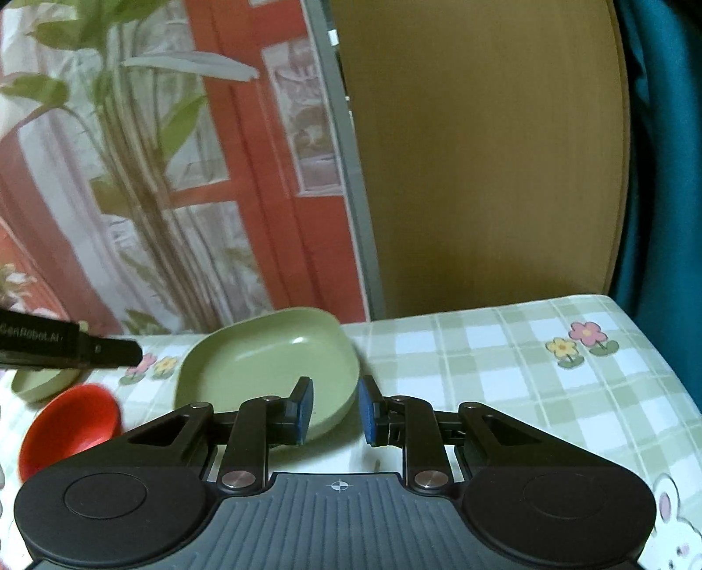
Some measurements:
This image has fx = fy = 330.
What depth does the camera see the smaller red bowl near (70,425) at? It's about 8.2 in away.
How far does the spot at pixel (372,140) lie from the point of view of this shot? Roughly 11.1 in.
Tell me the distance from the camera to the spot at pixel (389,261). 13.8 in, roughly.
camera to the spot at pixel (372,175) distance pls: Estimated at 11.8 in.
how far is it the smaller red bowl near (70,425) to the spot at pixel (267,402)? Close to 10.3 in.
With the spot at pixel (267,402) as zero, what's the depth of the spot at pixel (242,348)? 8.5 in more distance.
